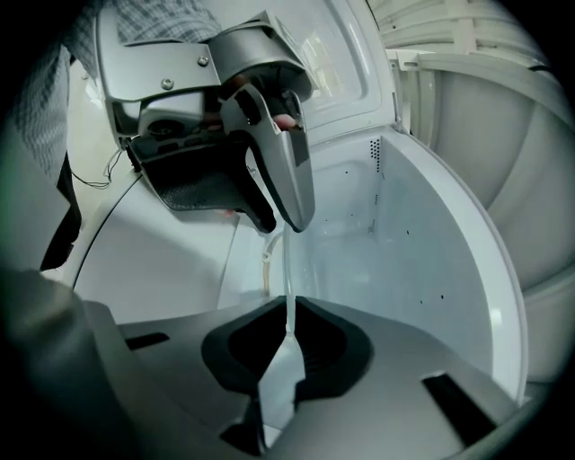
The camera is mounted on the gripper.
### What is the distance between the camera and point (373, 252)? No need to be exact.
0.29 m.

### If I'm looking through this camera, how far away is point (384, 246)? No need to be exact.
0.25 m.

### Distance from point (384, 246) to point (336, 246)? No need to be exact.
0.12 m.

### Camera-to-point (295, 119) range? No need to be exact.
0.10 m.

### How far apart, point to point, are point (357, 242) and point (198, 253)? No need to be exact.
0.33 m.

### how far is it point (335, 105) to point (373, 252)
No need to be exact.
0.30 m.

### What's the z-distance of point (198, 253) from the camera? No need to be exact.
0.13 m.

